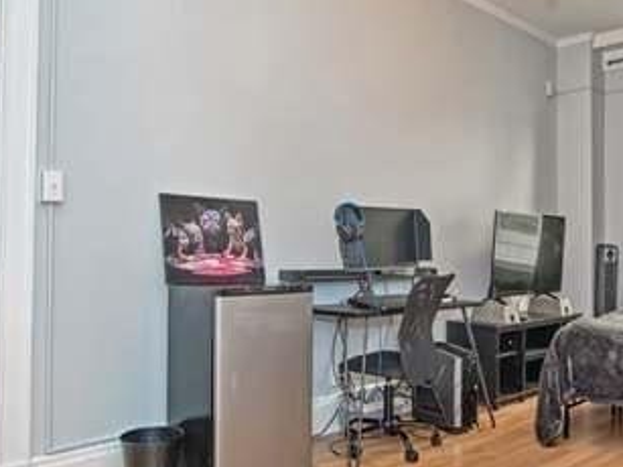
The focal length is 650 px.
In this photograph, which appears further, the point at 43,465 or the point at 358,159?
the point at 358,159

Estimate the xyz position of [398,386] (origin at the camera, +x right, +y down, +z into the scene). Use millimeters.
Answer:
(532, 922, 3855)

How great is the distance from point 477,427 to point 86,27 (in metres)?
2.87

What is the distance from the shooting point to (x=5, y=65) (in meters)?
2.67

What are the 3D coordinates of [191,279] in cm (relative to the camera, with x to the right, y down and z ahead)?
(-54, 21, 305)

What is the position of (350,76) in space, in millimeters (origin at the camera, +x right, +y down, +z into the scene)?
(240, -940, 3879)

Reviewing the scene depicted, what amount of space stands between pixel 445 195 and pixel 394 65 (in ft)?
3.20

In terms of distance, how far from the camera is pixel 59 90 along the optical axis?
9.14 feet

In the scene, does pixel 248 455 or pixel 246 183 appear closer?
pixel 248 455

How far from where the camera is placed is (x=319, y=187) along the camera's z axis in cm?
371

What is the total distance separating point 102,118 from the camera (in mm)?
2897

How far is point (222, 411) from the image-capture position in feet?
8.72

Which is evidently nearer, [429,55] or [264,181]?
[264,181]

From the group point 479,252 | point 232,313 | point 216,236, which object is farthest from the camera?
point 479,252

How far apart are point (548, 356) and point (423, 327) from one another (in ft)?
2.46

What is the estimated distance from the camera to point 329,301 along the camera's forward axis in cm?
375

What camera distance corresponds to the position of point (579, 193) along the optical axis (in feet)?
17.8

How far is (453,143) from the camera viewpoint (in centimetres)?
459

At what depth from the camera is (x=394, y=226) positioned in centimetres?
396

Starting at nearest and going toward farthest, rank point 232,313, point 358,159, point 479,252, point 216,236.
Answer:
point 232,313, point 216,236, point 358,159, point 479,252

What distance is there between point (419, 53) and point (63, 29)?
235 cm

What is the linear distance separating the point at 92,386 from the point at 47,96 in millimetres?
1210

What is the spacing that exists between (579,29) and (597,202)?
149 cm
